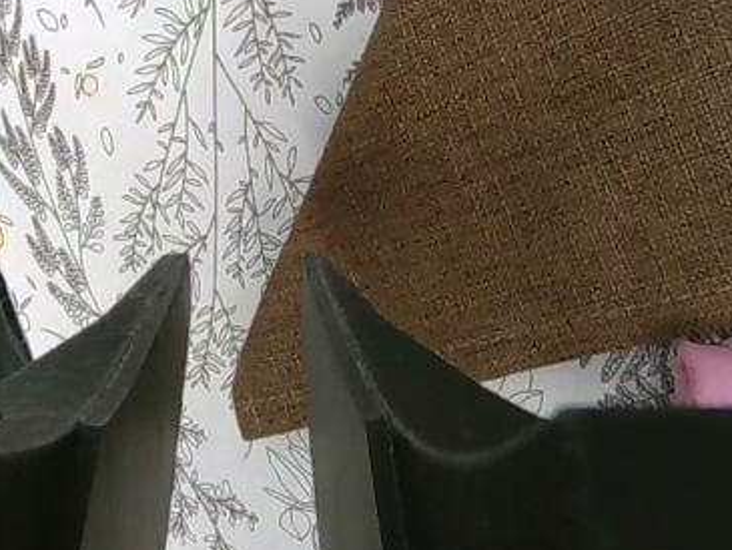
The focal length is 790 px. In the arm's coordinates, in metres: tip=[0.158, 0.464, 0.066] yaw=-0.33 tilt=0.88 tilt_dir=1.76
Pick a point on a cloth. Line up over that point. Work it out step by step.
Cloth: at (716, 376)
Going straight down, the gripper lands at: (316, 239)
Gap right in the image ~ 0.079 m
Gap up in the image ~ -0.014 m
Image right, in the arm's axes = (cos(yaw), sin(yaw)) = (cos(-0.33), sin(-0.33)) = (0.946, -0.324)
Image up, in the arm's axes = (-sin(yaw), cos(yaw)) = (0.324, 0.946)
Move = gap right * image right + gap up * image up = 0.079 * (0.946, -0.324) + (-0.014) * (0.324, 0.946) = (0.070, -0.039) m
New position = tip + move = (0.158, 0.464) + (0.070, -0.039) = (0.228, 0.425) m
Distance to move = sqrt(0.070**2 + (-0.039)**2) = 0.080 m
Already lined up (within 0.02 m)? 0.080 >= 0.02, so no
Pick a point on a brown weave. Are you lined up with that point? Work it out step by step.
Brown weave: at (614, 135)
Going straight down, the gripper lands at: (316, 239)
Gap right in the image ~ 0.059 m
Gap up in the image ~ 0.025 m
Image right, in the arm's axes = (cos(yaw), sin(yaw)) = (cos(-0.33), sin(-0.33)) = (0.946, -0.324)
Image up, in the arm's axes = (-sin(yaw), cos(yaw)) = (0.324, 0.946)
Move = gap right * image right + gap up * image up = 0.059 * (0.946, -0.324) + 0.025 * (0.324, 0.946) = (0.064, 0.005) m
New position = tip + move = (0.158, 0.464) + (0.064, 0.005) = (0.222, 0.469) m
Distance to move = sqrt(0.064**2 + 0.005**2) = 0.064 m
Lined up (within 0.02 m)? 0.064 >= 0.02, so no
